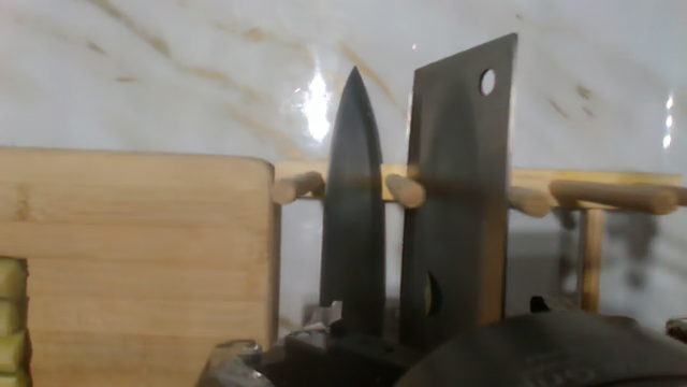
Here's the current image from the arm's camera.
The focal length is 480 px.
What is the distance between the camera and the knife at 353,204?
approximately 23.9 centimeters

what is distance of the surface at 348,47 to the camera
approximately 27.1 centimeters

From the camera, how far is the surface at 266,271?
approximately 25.9 centimeters

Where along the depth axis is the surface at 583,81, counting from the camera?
approximately 27.0 centimeters

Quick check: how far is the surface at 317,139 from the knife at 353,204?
approximately 5.4 centimeters

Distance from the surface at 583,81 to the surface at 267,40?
approximately 17.7 centimeters

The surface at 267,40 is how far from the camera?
approximately 27.2 centimeters

